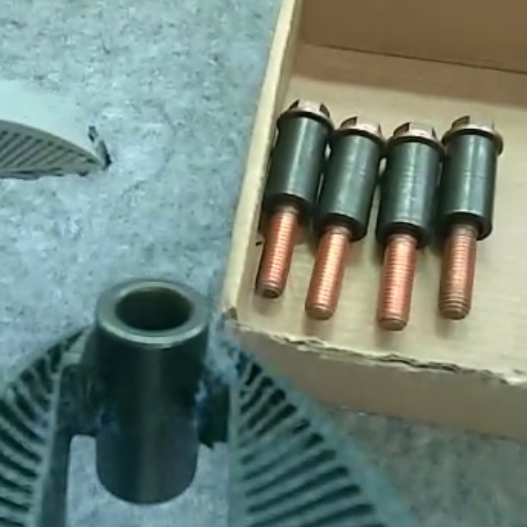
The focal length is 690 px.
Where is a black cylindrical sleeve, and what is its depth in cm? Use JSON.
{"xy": [147, 385], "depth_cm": 11.2}
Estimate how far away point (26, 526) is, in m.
0.080
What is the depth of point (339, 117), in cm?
26.8
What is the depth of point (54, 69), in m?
0.283
